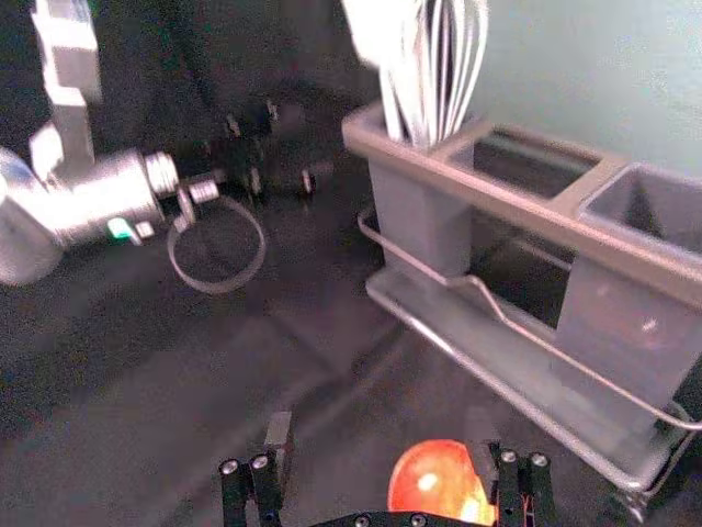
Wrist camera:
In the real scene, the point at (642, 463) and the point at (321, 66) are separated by 795 mm, point to point.
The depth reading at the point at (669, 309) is 172 mm.
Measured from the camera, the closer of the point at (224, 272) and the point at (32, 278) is the point at (32, 278).
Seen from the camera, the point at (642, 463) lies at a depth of 247 mm.
